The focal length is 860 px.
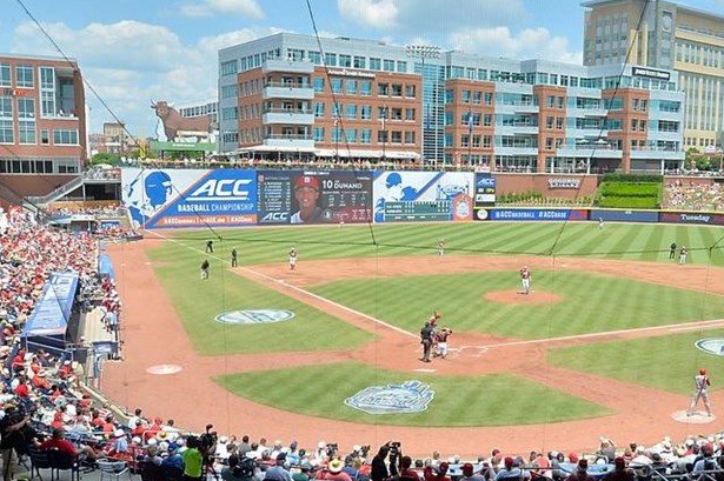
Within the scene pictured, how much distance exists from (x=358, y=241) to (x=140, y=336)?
32.8 metres

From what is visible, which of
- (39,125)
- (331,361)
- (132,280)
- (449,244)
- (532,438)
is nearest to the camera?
(532,438)

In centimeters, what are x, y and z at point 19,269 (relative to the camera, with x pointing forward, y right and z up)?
(4079, -1500, -142)

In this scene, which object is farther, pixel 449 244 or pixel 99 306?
pixel 449 244

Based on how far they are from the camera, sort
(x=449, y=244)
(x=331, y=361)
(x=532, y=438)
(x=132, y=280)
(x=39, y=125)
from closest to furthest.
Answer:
(x=532, y=438) < (x=331, y=361) < (x=132, y=280) < (x=449, y=244) < (x=39, y=125)

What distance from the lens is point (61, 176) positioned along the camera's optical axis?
82.4 m

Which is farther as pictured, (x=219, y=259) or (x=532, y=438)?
(x=219, y=259)

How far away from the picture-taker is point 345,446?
2084cm

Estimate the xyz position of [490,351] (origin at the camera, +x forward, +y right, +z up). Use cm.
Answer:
(2987, 456, -392)

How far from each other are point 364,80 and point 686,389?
183 ft

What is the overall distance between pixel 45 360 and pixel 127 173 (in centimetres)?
4611

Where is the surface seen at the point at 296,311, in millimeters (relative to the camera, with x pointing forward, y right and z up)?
(37887, -2720, -3113)

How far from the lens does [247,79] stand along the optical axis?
76.7 m

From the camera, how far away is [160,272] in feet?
166

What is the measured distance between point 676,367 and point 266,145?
54332mm

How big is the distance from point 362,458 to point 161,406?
29.1 ft

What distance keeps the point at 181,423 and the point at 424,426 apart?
6.45 meters

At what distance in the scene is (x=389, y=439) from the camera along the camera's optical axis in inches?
832

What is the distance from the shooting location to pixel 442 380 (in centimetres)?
2621

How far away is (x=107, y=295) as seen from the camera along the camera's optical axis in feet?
126

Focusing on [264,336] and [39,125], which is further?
[39,125]

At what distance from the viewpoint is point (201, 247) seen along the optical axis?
6171 cm

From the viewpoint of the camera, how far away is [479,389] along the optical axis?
2511 centimetres
